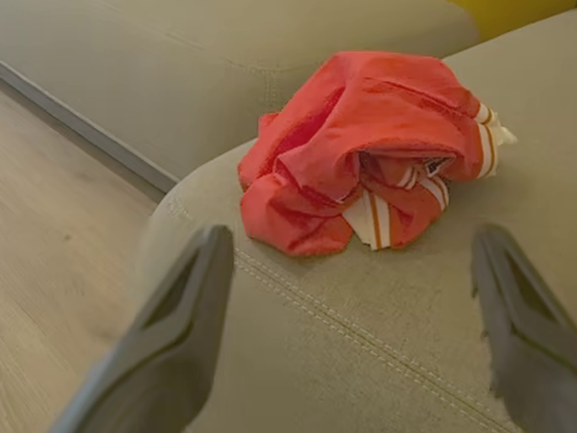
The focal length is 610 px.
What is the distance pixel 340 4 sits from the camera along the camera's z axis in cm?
94.4

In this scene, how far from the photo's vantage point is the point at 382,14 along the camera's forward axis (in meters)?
0.937

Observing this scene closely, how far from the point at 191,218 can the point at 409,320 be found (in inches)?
8.23

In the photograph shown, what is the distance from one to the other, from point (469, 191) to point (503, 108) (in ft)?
0.588

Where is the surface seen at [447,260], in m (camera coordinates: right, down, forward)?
(0.111, 0.031, 0.415)

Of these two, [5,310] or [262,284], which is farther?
[5,310]

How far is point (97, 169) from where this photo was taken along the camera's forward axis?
122.1 centimetres

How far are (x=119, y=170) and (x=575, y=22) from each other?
2.869 feet

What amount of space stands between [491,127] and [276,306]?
20.2cm

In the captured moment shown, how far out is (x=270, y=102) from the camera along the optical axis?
789 mm

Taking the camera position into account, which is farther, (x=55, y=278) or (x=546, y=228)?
(x=55, y=278)

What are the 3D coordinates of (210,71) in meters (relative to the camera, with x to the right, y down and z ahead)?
(-0.105, -0.197, 0.823)

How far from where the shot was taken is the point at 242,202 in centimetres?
46.3

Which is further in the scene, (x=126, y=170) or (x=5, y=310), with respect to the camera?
(x=126, y=170)

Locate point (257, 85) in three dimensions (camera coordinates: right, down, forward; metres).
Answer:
(-0.040, -0.173, 0.791)

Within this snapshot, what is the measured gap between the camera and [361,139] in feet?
1.255

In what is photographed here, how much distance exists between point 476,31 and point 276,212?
818 millimetres

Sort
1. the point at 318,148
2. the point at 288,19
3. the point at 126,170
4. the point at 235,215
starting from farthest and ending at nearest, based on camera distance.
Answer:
the point at 126,170 → the point at 288,19 → the point at 235,215 → the point at 318,148

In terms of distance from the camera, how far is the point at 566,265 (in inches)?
15.81

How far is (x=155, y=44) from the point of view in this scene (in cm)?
89.8

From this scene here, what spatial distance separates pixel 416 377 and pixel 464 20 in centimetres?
86.3

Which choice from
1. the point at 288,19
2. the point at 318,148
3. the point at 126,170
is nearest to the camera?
the point at 318,148

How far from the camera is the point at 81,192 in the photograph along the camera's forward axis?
1155 millimetres
